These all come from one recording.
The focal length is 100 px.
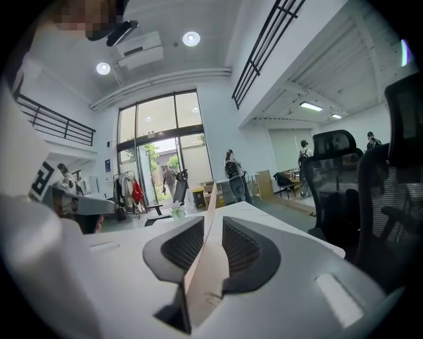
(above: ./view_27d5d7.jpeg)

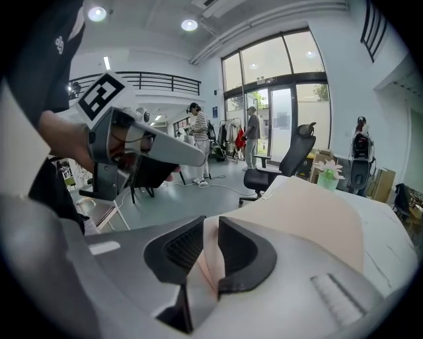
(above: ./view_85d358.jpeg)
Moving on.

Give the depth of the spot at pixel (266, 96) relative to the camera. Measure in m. ~2.41 meters
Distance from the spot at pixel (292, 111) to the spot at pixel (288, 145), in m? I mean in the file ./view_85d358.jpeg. ~0.95 meters
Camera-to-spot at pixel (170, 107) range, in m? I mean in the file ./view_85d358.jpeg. ~3.73 meters
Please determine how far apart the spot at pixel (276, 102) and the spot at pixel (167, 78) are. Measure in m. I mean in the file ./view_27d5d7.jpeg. ~3.64 meters
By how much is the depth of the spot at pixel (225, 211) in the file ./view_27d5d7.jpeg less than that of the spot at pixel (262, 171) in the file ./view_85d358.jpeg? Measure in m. 0.20 meters
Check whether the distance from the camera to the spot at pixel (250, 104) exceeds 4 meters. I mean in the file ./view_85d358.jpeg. No
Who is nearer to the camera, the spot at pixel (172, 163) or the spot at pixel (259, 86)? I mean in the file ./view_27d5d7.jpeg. The spot at pixel (259, 86)
